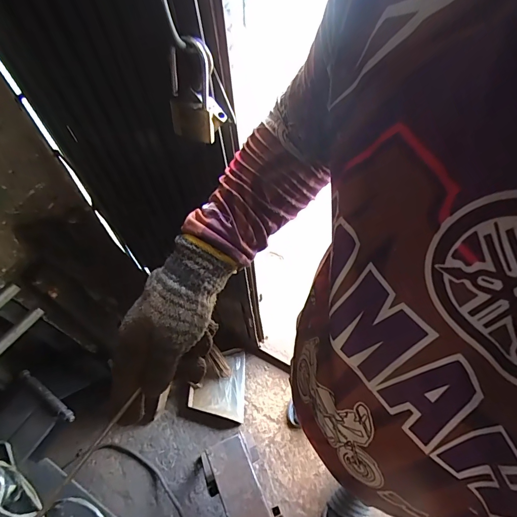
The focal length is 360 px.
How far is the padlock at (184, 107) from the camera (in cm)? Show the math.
Edge pixels: (185, 37), (195, 141)
Physical size ≈ 12.3 cm
Size in the image = √((195 − 185)² + (141 − 37)²) = 104 px
Depth = focal length × physical size ÷ size in the image = 360 × 12.3 ÷ 104 = 42.6 cm
